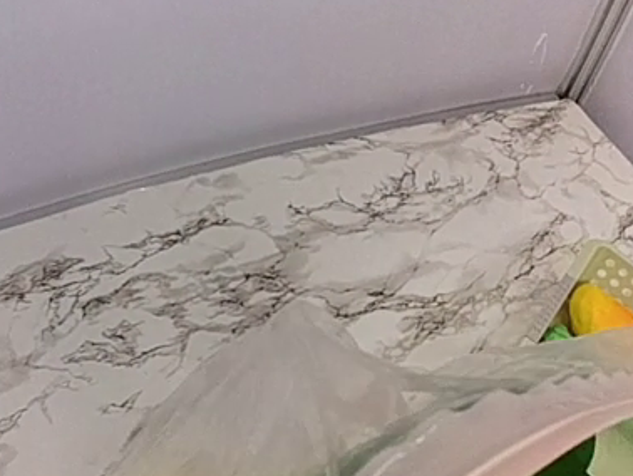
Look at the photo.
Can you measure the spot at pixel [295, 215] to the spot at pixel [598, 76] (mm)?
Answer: about 512 millimetres
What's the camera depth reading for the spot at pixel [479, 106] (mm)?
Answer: about 696 millimetres
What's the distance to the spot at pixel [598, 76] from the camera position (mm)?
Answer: about 729 millimetres
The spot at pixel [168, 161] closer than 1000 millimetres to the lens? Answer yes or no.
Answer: yes
